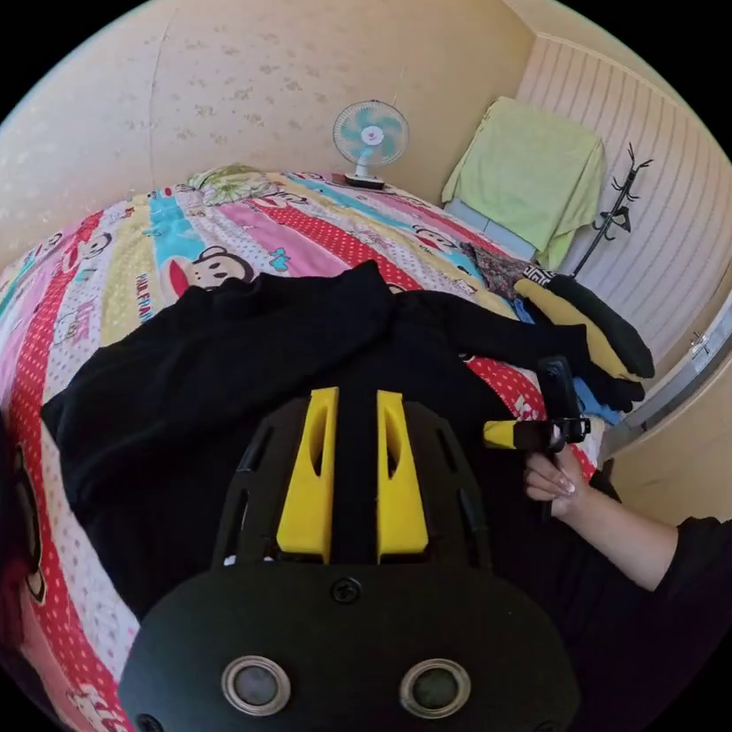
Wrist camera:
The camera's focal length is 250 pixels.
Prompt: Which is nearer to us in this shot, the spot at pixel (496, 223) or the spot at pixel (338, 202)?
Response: the spot at pixel (338, 202)

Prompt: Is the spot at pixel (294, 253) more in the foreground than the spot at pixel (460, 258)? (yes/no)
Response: yes

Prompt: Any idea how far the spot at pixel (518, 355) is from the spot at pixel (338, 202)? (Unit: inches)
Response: 34.5 inches

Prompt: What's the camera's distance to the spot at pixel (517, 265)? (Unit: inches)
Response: 29.9 inches

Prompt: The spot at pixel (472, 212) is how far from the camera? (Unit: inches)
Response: 72.6 inches

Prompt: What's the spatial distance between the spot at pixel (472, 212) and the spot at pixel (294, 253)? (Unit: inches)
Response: 79.6 inches

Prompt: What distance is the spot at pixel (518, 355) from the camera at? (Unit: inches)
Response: 16.4 inches

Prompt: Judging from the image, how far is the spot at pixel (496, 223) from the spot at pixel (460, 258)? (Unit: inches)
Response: 60.5 inches

